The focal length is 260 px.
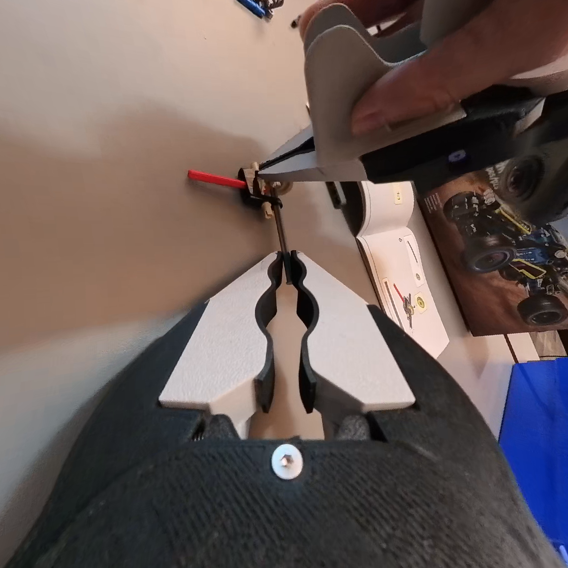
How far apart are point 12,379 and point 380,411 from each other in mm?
109

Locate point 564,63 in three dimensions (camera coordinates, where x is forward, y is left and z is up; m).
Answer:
(0.078, -0.086, 0.067)

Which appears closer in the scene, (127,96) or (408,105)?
(408,105)

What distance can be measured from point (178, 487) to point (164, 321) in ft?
0.26

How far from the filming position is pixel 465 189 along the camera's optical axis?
297 millimetres

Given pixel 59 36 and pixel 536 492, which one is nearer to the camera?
pixel 59 36

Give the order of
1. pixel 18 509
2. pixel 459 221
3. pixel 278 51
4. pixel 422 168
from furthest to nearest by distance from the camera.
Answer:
pixel 459 221
pixel 278 51
pixel 422 168
pixel 18 509

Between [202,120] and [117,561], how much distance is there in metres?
0.18

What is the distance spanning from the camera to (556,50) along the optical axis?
0.07 metres

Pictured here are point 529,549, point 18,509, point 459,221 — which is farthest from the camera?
point 459,221

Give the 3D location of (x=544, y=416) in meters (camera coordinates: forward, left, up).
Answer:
(0.305, -0.302, -0.153)

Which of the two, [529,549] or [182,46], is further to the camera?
[182,46]

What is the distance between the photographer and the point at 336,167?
125mm

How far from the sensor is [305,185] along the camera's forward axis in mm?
200

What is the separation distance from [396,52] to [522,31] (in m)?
0.06

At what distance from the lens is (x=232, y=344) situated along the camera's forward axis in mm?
79

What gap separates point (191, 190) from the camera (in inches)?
5.44

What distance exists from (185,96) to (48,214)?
0.10 meters

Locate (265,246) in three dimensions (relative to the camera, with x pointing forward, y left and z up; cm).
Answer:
(16.1, 1.1, 2.3)

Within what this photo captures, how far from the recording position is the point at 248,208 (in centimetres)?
15.9

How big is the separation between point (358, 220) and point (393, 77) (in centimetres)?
14.6

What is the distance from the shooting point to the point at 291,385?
148mm

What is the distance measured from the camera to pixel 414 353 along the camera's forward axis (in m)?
0.08
